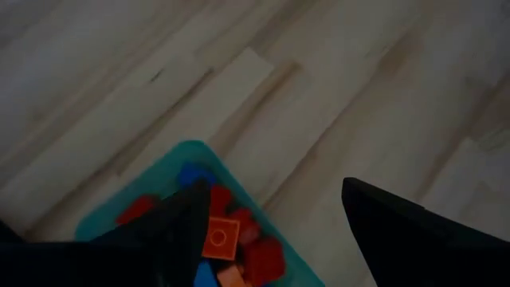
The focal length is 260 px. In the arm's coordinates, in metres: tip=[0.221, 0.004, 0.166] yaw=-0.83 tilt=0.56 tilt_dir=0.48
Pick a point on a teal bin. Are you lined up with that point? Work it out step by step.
Teal bin: pixel (98, 226)
Going straight down, the gripper lands at: (243, 193)
Offset right in the image ~ -0.122 m
Offset up in the image ~ -0.028 m
Image right, in the arm's axes = (cos(yaw), sin(yaw)) = (cos(-0.83), sin(-0.83)) = (0.675, -0.738)
Image up, in the arm's axes = (-sin(yaw), cos(yaw)) = (0.738, 0.675)
Move = offset right * image right + offset up * image up = -0.122 * (0.675, -0.738) + (-0.028) * (0.738, 0.675) = (-0.103, 0.071) m
Goal = tip + move = (0.221, 0.004) + (-0.103, 0.071) = (0.118, 0.075) m
Length of the move = sqrt((-0.103)**2 + 0.071**2) = 0.125 m
Lined up (within 0.02 m)? 0.125 >= 0.02, so no
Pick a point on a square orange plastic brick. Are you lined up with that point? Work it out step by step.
Square orange plastic brick: pixel (220, 244)
Going straight down, the gripper lands at: (243, 193)
Offset right in the image ~ -0.021 m
Offset up in the image ~ -0.043 m
Image right, in the arm's axes = (cos(yaw), sin(yaw)) = (cos(-0.83), sin(-0.83)) = (0.675, -0.738)
Image up, in the arm's axes = (-sin(yaw), cos(yaw)) = (0.738, 0.675)
Move = offset right * image right + offset up * image up = -0.021 * (0.675, -0.738) + (-0.043) * (0.738, 0.675) = (-0.046, -0.014) m
Goal = tip + move = (0.221, 0.004) + (-0.046, -0.014) = (0.175, -0.010) m
Length of the move = sqrt((-0.046)**2 + (-0.014)**2) = 0.048 m
Lined up (within 0.02 m)? 0.048 >= 0.02, so no
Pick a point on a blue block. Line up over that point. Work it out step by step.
Blue block: pixel (204, 272)
Going straight down, the gripper lands at: (243, 193)
Offset right in the image ~ -0.034 m
Offset up in the image ~ -0.070 m
Image right, in the arm's axes = (cos(yaw), sin(yaw)) = (cos(-0.83), sin(-0.83)) = (0.675, -0.738)
Image up, in the arm's axes = (-sin(yaw), cos(yaw)) = (0.738, 0.675)
Move = offset right * image right + offset up * image up = -0.034 * (0.675, -0.738) + (-0.070) * (0.738, 0.675) = (-0.075, -0.022) m
Goal = tip + move = (0.221, 0.004) + (-0.075, -0.022) = (0.146, -0.018) m
Length of the move = sqrt((-0.075)**2 + (-0.022)**2) = 0.078 m
Lined up to begin with (within 0.02 m)? 0.078 >= 0.02, so no
